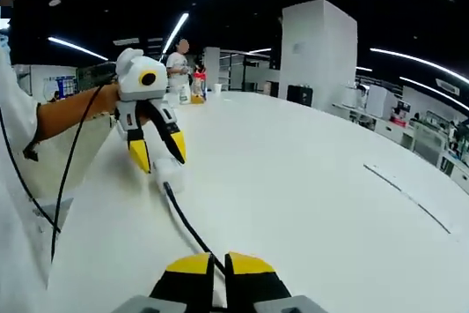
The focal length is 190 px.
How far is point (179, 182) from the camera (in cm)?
23.8
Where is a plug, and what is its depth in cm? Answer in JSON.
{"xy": [168, 169], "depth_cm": 22.5}
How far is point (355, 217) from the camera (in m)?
0.201
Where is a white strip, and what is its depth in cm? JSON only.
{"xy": [186, 15], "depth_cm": 315.9}
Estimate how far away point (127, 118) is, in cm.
24.9
